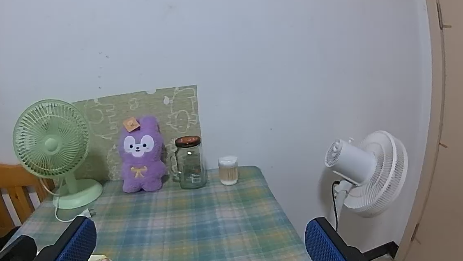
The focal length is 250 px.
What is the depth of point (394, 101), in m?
0.805
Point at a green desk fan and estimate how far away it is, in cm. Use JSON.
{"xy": [52, 152], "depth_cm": 56.7}
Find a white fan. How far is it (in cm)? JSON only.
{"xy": [367, 172], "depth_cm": 65.6}
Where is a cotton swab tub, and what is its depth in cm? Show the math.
Position in the image: (228, 170)
Edge pixels: (227, 156), (229, 185)
Span in the image = sqrt((229 - 227)^2 + (185 - 156)^2) = 29 px
Physical span: about 8.4 cm
Depth = focal length * physical span / span in the image = 250 * 8.4 / 29 = 72.4 cm
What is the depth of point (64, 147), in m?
0.587
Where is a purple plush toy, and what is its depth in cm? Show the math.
Position in the image: (141, 158)
Edge pixels: (138, 118), (145, 191)
Span in the image = sqrt((145 - 138)^2 + (191 - 118)^2) = 73 px
Physical span: about 22.1 cm
Depth = focal length * physical span / span in the image = 250 * 22.1 / 73 = 75.7 cm
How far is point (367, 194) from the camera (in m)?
0.639
